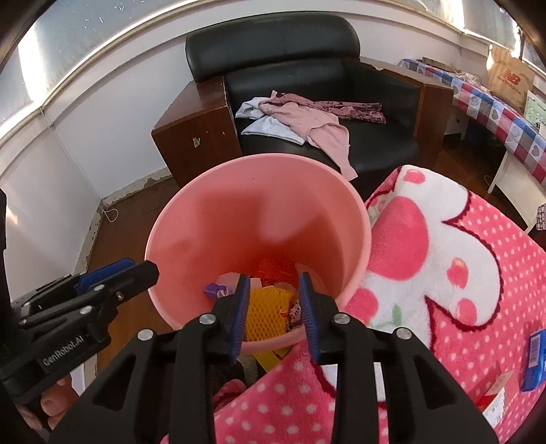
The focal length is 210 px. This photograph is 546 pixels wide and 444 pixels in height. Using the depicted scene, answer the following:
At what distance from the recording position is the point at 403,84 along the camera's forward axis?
45.5cm

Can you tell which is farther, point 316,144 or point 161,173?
point 161,173

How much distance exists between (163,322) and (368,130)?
0.971m

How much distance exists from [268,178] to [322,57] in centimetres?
84.0

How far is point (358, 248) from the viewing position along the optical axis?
16.8cm

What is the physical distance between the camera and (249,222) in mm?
319

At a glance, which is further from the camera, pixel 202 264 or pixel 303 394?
pixel 202 264

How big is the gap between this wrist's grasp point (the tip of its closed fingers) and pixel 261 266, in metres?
0.243

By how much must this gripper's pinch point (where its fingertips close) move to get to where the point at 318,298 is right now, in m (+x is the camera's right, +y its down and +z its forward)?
(0.020, -0.002, -0.035)

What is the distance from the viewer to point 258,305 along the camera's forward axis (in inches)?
9.81

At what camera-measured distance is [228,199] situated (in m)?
0.282

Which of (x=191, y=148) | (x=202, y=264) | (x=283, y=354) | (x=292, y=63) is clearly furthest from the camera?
(x=292, y=63)

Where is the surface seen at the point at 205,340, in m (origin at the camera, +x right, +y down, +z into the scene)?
(-0.025, 0.042, 0.066)

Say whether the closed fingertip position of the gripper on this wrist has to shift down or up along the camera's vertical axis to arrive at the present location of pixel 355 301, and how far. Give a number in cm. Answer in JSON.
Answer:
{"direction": "down", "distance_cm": 2.3}

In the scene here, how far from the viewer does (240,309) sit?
0.292 ft

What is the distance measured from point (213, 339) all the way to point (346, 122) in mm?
677

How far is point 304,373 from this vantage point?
12.2cm

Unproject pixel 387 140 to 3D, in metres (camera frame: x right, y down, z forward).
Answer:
(0.340, -0.254, 0.527)

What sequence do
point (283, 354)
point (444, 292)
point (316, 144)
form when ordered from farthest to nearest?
point (316, 144), point (283, 354), point (444, 292)

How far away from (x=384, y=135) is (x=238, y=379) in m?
0.702

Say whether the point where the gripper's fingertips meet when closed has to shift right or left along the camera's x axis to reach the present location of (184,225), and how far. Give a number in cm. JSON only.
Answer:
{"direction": "left", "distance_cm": 11.3}

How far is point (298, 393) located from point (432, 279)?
0.151 meters

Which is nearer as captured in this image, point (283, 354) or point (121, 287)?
point (121, 287)

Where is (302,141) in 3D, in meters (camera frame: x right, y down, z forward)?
(0.078, -0.229, 0.538)

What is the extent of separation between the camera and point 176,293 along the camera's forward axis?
19.6 centimetres

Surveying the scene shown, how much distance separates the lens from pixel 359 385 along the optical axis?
0.044 metres

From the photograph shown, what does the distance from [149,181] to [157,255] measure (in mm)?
1290
